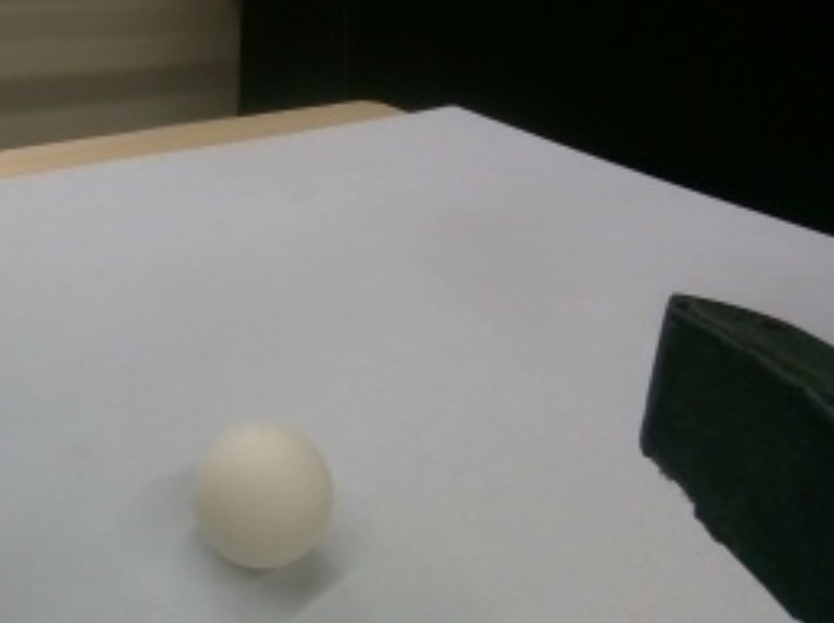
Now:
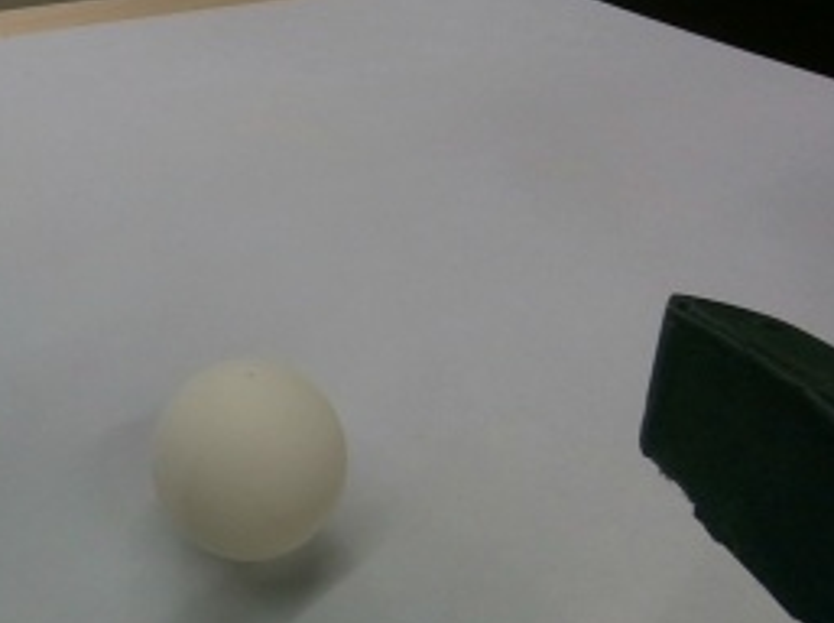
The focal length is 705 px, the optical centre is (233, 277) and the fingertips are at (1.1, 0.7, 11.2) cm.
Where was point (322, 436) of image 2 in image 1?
[314, 471]
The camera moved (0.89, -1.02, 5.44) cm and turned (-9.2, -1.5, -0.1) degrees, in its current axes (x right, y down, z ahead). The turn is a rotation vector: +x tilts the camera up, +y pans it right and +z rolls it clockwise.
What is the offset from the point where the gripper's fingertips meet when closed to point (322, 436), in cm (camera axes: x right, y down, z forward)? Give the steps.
In image 1: (314, 471)
Lens distortion: small
With the camera's turn undone = (314, 471) rotated by (9.2, 1.5, 0.1) degrees = (330, 354)
Shift in y = 354 - 436 = -82 px
Pixels from centre = 354 - 277 = 77 px
Depth = (focal length * move down - pixels from centre * move ahead) / shift = (705 * (-1.02) - 77 * 5.44) / (-82) = (-719.1 - 418.88) / (-82) = -1137.98 / (-82) = 13.9 cm
Right of the camera = (x - centre x) * depth / focal length = (322 - 233) * 13.9 / 705 = 1.8 cm
Down from the camera = (y - centre y) * depth / focal length = (436 - 277) * 13.9 / 705 = 3.1 cm
From the fingertips = (right, down, depth) - fingertips = (1.8, 3.1, 13.9) - (1.1, 0.7, 11.2) = (0.7, 2.4, 2.7) cm
Is that point where the fingertips would close? no
